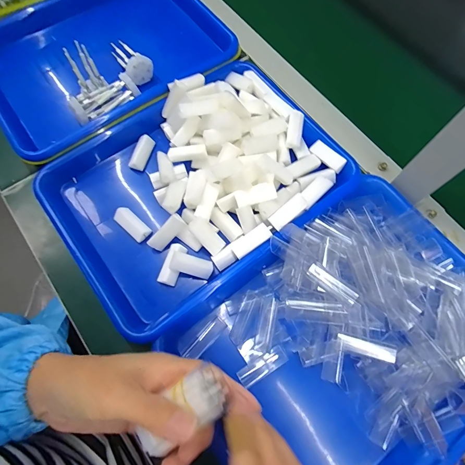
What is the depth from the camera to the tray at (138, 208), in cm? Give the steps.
Edge pixels: (80, 268), (294, 105)
Real size across the line of sight: about 32.8 cm
Apparent size = sqrt((294 - 80)^2 + (268 - 105)^2) = 269 px
Focal length: about 310 px
Distance = focal length * real size / apparent size = 310 * 32.8 / 269 = 37.8 cm
